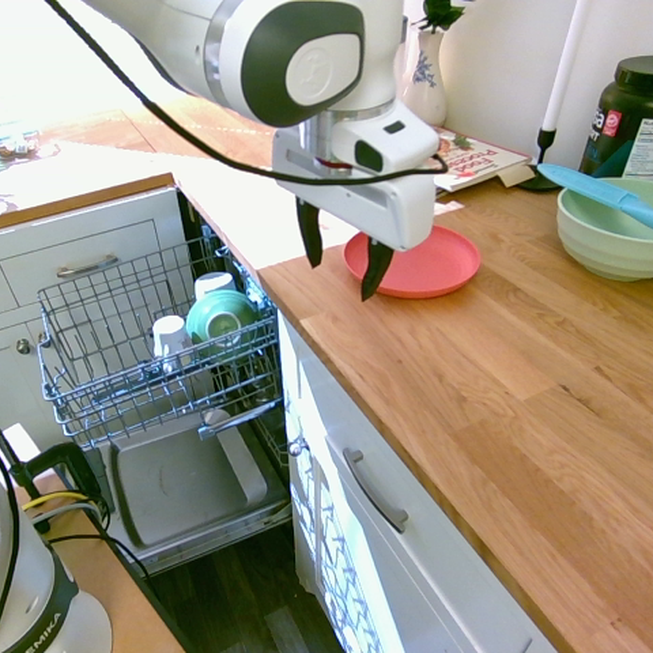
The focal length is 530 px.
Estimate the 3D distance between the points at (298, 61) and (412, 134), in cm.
13.9
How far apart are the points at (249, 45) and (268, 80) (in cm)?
2.6
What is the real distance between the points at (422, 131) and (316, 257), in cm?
21.8
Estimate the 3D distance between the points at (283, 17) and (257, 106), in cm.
6.0
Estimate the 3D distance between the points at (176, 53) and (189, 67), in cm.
1.9
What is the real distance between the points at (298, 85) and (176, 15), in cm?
12.4
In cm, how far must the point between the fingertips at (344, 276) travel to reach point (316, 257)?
4.3
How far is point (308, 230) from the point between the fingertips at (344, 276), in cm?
7.1
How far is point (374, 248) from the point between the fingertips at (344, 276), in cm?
9.1
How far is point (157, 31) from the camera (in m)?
0.42
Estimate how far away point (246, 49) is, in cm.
36.5
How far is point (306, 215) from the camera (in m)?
0.61
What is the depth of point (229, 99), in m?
0.41
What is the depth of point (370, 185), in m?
0.50
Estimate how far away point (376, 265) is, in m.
0.56
